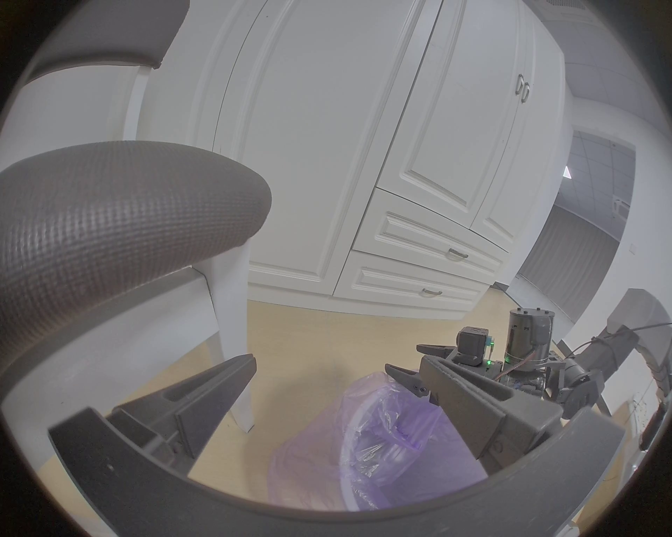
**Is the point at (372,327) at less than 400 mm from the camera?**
Nope.

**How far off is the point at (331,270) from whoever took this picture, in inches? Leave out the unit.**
21.6

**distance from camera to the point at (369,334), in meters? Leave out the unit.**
0.616

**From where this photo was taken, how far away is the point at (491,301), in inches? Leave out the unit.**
52.1

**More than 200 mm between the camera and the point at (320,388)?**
Yep.

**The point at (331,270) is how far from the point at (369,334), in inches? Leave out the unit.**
10.7

